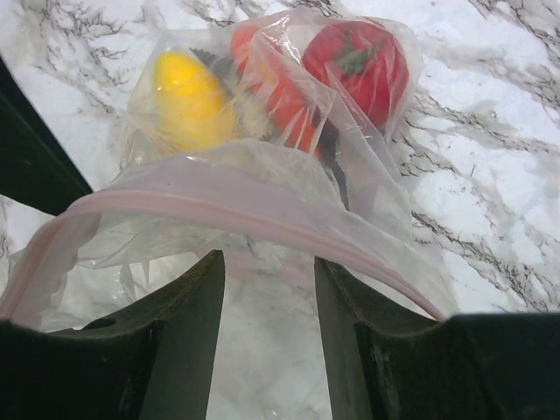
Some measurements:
Operator: Is it the case that pixel [220, 373] lies farther from the camera than pixel [467, 402]?
Robot: yes
Operator: From where this photo was taken, how far away is pixel [280, 379]? Reply in plain English.
Robot: The estimated depth of pixel [280, 379] from the camera is 25.7 centimeters.
Operator: I need the actual distance from pixel [467, 402] to pixel [201, 297], not the on-screen one. Reply in plain English.
Robot: The distance from pixel [467, 402] to pixel [201, 297] is 8.3 centimeters.
Operator: Tell me if pixel [106, 321] is nearer to the camera than 4 centimeters.
Robot: no
